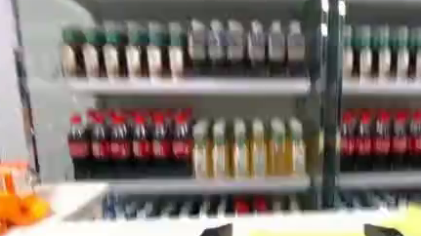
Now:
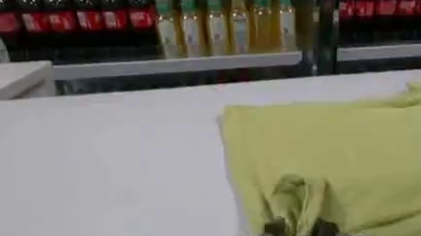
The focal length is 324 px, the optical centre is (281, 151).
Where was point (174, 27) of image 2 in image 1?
[206, 156]
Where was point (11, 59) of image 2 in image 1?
[75, 177]
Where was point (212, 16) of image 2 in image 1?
[237, 148]
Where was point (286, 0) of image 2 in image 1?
[298, 137]
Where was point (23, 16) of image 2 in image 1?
[93, 145]
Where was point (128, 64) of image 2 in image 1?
[165, 184]
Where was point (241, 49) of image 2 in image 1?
[259, 175]
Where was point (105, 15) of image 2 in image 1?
[154, 145]
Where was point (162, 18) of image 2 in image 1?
[197, 148]
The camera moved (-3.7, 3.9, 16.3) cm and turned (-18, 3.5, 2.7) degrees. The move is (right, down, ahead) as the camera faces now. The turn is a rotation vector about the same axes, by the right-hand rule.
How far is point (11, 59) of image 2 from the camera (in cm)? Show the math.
Same point in image 1: (75, 177)
Lens distortion: small
With the camera's turn undone = (75, 177) rotated by (18, -3.5, -2.7) degrees = (40, 84)
Parallax in x = 40 − 11 = 29 px
Pixels from centre = 40 − 281 = -241 px
Depth = (focal length × move right − pixels from centre × move ahead) ÷ parallax = (324 × (-3.7) − (-241) × 16.3) ÷ 29 = (-1198.8 − (-3928.3)) ÷ 29 = 2729.5 ÷ 29 = 94.1 cm
